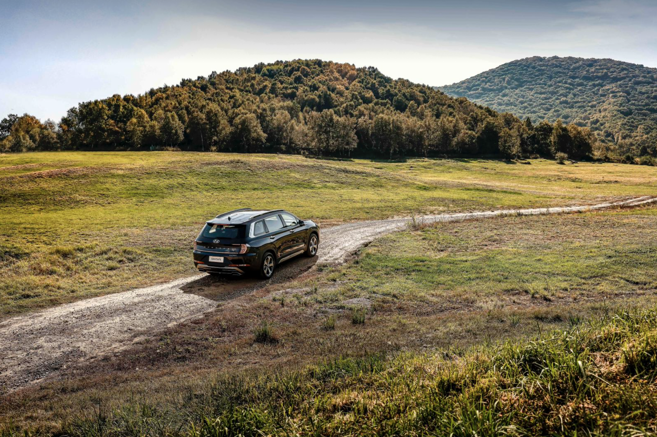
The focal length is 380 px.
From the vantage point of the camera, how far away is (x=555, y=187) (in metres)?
54.2

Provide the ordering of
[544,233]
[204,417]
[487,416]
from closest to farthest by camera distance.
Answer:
[487,416]
[204,417]
[544,233]

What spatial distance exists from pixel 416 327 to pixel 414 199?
31973 mm

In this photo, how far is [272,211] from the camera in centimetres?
1502

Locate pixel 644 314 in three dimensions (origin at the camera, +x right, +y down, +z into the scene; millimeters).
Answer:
(4116, 1253, 5004)

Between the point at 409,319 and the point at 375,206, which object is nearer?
the point at 409,319

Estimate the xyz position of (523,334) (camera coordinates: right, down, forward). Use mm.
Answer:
(3440, 2047, 6797)

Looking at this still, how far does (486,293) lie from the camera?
36.7 ft

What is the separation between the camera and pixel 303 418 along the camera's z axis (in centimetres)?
376

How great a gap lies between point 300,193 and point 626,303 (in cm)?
3334

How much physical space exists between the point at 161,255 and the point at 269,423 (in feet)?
51.6

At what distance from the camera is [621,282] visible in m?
11.7

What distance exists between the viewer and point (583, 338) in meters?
4.45

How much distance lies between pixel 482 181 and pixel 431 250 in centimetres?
4946

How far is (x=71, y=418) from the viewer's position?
4.55 metres

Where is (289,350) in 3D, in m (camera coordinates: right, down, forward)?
(-0.74, 2.47, 7.21)

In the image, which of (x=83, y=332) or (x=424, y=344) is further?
(x=83, y=332)

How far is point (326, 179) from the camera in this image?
49281 mm

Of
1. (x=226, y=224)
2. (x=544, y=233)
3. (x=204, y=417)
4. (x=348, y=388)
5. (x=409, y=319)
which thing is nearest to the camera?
(x=204, y=417)

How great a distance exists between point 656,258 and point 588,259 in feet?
7.10

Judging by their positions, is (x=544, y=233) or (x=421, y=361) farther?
(x=544, y=233)

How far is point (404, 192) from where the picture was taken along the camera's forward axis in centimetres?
4541

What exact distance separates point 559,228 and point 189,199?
2908cm
